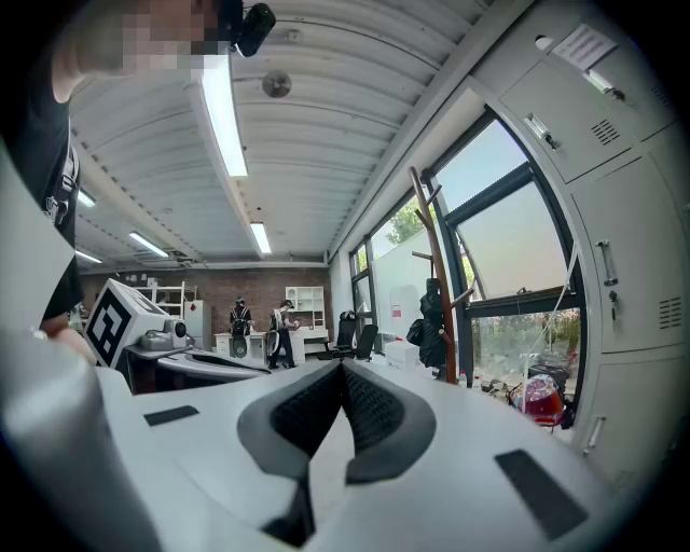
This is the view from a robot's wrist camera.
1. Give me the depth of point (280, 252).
Looking through the camera, point (280, 252) is about 406 cm away.
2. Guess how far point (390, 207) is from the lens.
Point (390, 207) sits 219 cm from the camera.
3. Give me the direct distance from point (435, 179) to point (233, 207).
Taking depth into account, point (435, 179) and point (233, 207) are 253 cm apart.
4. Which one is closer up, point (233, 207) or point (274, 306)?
Between point (233, 207) and point (274, 306), the one more in the foreground is point (233, 207).
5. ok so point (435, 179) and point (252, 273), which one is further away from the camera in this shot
Of point (435, 179) and point (252, 273), the one with the larger depth is point (252, 273).
